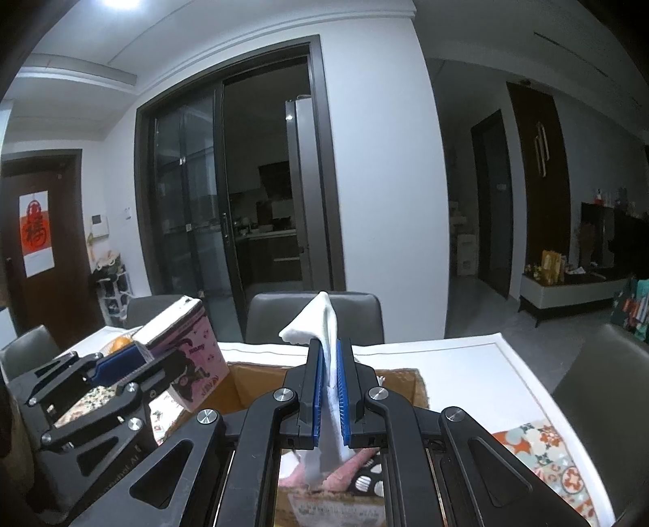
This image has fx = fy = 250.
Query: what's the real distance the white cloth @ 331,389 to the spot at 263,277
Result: 351.6 cm
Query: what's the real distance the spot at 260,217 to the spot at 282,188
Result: 57.3 cm
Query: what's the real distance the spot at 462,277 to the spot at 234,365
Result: 344.4 cm
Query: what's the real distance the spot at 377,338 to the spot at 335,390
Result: 48.7 cm
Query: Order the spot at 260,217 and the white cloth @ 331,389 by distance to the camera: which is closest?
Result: the white cloth @ 331,389
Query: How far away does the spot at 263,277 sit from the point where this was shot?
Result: 350.2 cm
